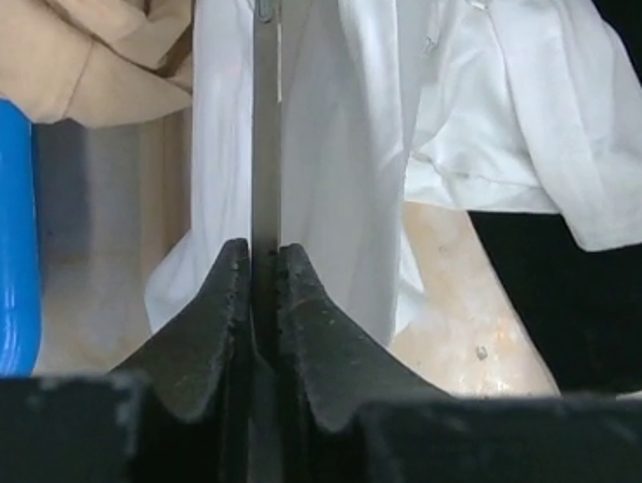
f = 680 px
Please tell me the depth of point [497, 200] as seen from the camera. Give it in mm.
393 millimeters.
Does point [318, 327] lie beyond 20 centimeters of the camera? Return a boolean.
False
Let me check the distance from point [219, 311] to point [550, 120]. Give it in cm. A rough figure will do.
29 centimeters.
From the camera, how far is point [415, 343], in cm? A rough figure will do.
40 centimeters.
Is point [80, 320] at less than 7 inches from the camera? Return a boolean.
False
